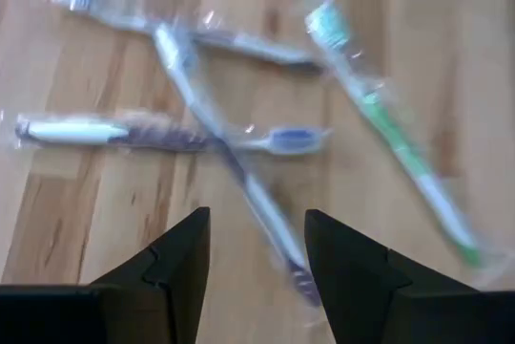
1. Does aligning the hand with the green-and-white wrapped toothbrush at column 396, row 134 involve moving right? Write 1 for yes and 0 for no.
1
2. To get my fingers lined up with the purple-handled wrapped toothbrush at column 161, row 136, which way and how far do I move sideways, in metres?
left 0.055 m
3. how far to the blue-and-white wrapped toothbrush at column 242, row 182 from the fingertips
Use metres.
0.086 m
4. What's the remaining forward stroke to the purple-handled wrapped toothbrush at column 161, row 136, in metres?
0.098 m
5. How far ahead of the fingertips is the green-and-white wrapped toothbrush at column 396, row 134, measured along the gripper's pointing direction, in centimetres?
10.6 cm
